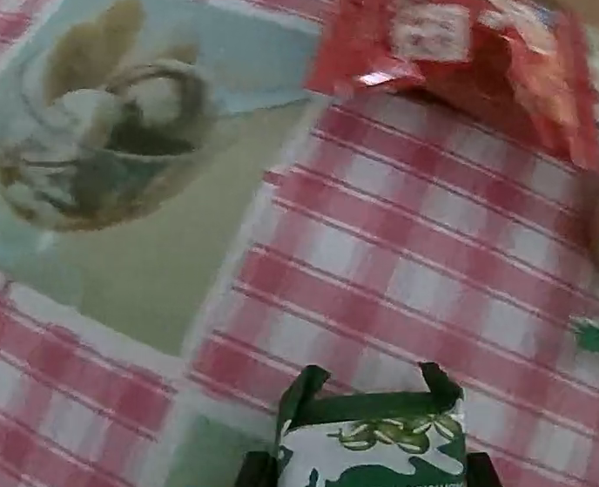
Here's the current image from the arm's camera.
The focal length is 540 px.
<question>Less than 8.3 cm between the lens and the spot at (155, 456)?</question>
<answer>No</answer>
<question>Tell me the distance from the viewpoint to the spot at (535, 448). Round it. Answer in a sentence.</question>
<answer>That's 12 cm.</answer>
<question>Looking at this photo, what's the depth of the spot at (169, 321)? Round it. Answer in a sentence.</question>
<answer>It's about 13 cm away.</answer>
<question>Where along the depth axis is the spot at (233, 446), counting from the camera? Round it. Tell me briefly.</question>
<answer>12 cm.</answer>
